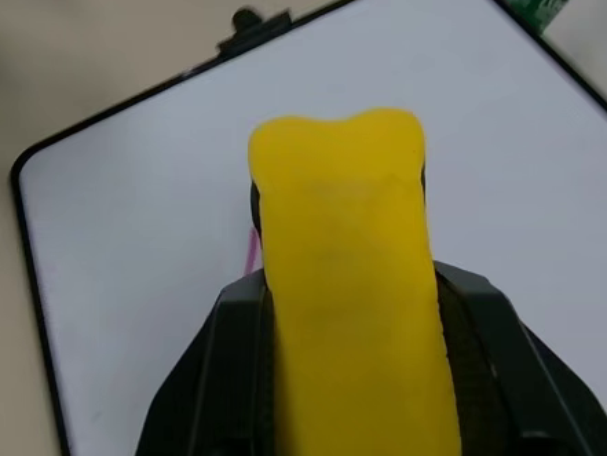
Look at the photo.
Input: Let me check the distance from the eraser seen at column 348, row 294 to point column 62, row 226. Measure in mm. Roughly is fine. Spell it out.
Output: One hundred thirty-seven millimetres
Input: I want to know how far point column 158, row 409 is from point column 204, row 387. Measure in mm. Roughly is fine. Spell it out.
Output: Six millimetres
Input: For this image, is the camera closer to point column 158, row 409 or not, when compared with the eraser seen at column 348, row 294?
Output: Yes
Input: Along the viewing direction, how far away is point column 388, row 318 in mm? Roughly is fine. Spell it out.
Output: Eighty-three millimetres
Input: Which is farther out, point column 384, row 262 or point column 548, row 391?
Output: Point column 384, row 262
